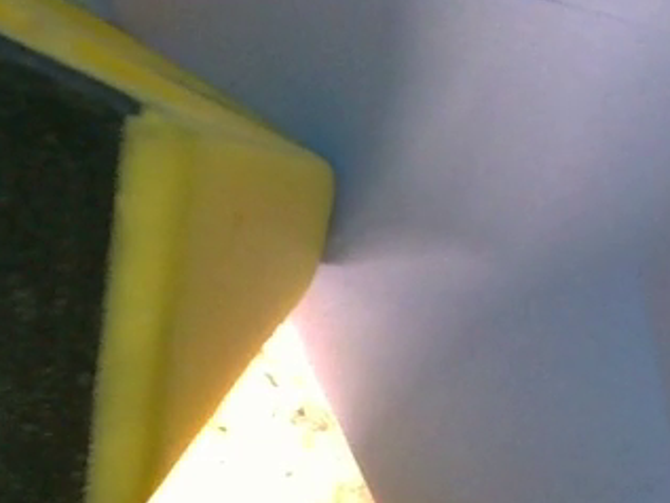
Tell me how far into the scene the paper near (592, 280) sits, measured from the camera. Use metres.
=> 0.080 m.
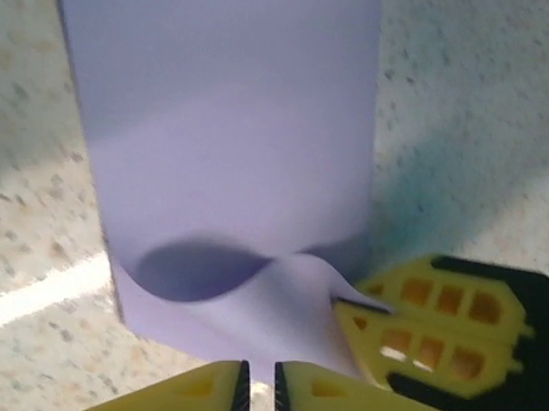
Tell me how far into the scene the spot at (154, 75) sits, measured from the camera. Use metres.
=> 0.135 m.
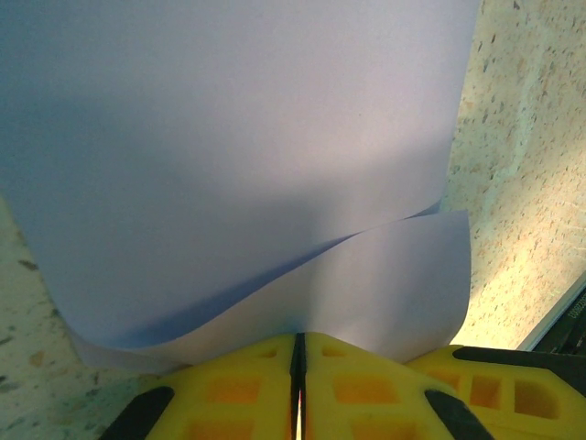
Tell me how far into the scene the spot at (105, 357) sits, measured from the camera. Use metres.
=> 0.062 m.
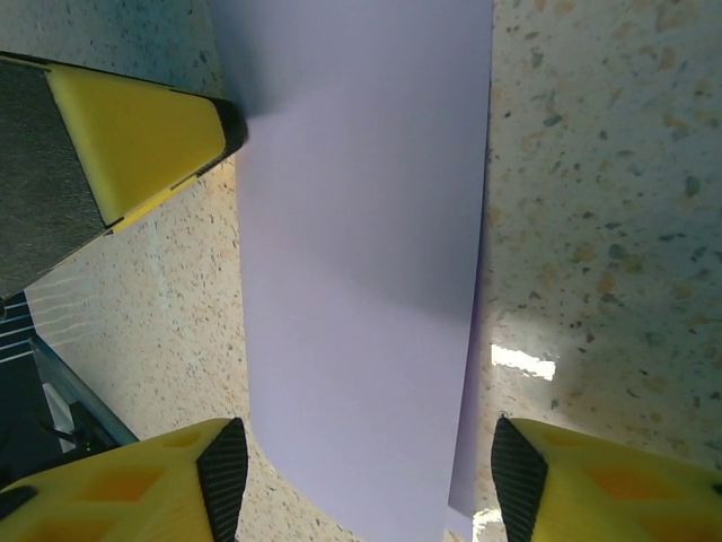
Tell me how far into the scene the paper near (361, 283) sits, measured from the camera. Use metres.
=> 0.132 m.
